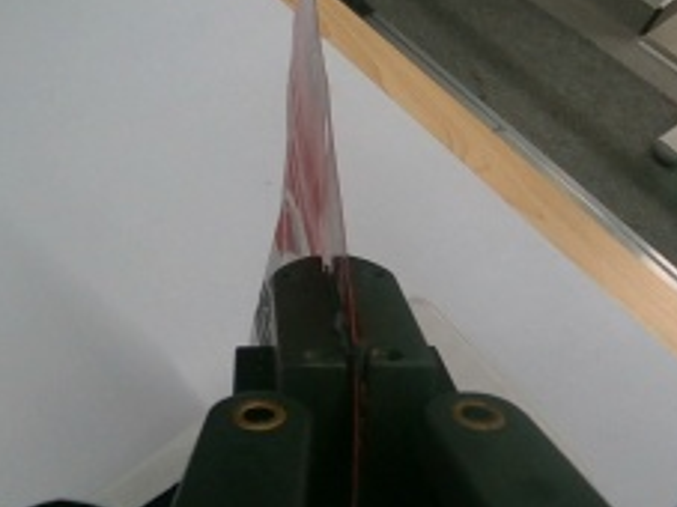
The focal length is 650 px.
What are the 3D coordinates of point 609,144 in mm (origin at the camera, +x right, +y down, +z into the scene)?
(594, -239, 1503)

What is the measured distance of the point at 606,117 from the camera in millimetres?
1547

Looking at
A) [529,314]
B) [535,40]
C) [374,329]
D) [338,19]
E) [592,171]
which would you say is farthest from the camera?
[535,40]

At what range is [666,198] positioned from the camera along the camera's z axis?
1.445 metres

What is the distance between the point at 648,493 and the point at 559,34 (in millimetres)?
1496

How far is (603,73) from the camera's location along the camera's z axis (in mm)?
1624

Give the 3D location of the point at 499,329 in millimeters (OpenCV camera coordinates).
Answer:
(103, 50, 431)

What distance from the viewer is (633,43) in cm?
170.4

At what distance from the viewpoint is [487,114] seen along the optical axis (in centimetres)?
148.3

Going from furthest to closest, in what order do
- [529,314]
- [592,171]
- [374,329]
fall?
[592,171], [529,314], [374,329]

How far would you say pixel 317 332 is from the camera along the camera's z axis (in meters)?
0.090

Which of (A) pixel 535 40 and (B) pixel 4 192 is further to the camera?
(A) pixel 535 40

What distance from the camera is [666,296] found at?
48.5cm

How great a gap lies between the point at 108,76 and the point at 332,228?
1.409 feet

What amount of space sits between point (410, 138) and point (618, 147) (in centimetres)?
115.4

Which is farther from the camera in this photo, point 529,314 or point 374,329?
point 529,314

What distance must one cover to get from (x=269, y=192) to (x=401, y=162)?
10.3 centimetres

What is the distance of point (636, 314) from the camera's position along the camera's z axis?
0.471 meters

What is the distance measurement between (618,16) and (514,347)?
1.587m

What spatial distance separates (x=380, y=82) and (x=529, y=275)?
209 mm

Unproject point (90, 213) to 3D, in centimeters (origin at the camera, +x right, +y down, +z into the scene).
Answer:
(-16.4, -2.7, 41.6)

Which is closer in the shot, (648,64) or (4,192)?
(4,192)

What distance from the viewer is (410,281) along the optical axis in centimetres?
43.6
